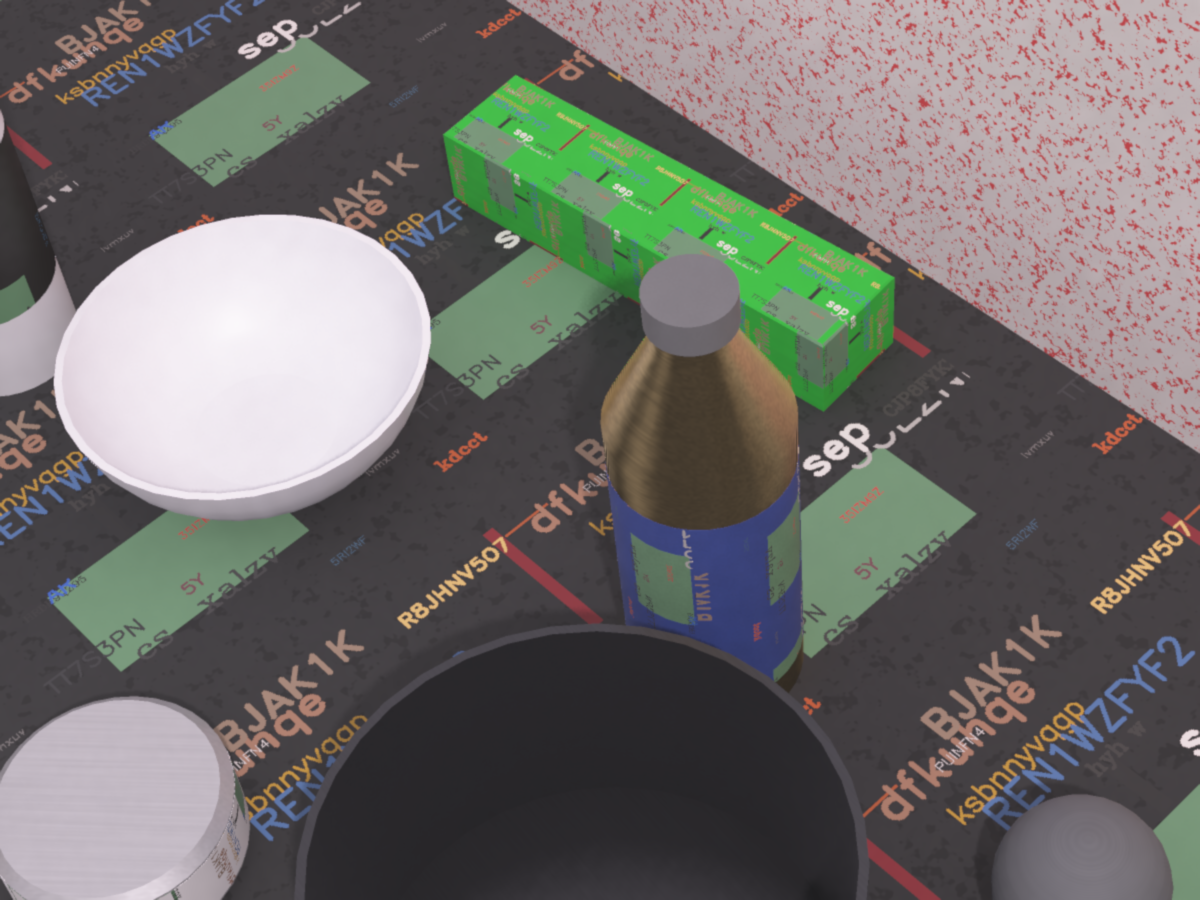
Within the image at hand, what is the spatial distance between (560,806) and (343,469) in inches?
5.87

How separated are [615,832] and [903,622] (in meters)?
0.135

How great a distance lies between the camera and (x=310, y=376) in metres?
0.943

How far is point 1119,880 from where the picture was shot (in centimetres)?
71.9

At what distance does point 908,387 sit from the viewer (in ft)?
3.017

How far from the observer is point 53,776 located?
2.611ft

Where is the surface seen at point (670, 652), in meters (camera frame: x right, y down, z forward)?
(0.022, 0.064, 0.742)

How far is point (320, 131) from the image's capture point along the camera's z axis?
1.041 m

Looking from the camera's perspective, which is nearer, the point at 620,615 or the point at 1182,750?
the point at 1182,750

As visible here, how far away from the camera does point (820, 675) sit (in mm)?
838

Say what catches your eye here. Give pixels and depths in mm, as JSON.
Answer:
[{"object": "bottle", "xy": [706, 475], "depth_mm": 722}, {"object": "box", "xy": [660, 215], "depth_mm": 936}]

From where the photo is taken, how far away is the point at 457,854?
799 millimetres

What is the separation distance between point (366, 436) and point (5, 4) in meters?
0.346

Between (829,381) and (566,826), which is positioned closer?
(566,826)

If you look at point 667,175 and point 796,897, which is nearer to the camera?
point 796,897

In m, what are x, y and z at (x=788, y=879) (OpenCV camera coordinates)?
(0.063, 0.144, 0.783)

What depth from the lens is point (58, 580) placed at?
893 mm

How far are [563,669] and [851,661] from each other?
0.132m
